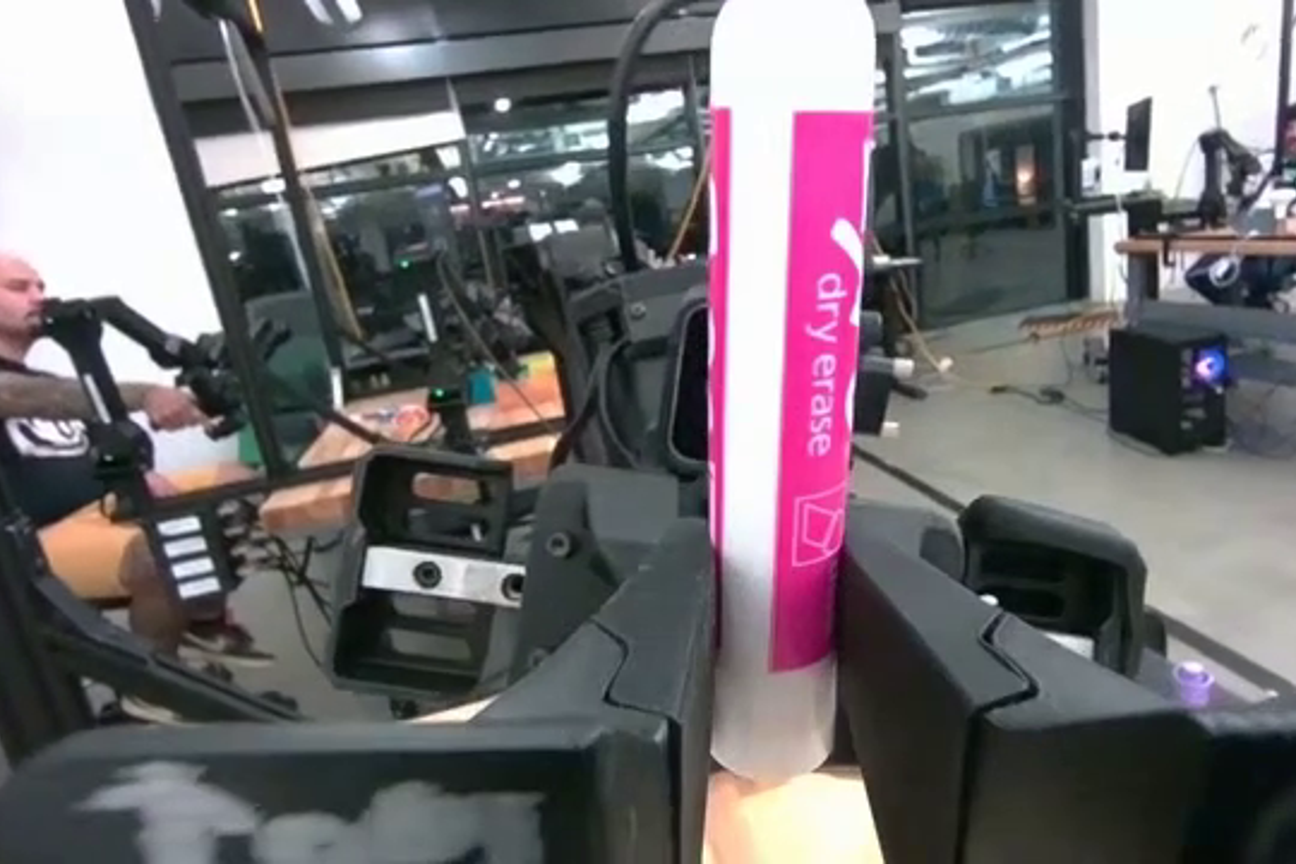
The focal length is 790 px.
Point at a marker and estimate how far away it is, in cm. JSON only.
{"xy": [786, 361], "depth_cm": 8.2}
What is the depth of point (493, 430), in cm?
160.6
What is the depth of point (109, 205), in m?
2.776
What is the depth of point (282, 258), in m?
3.630
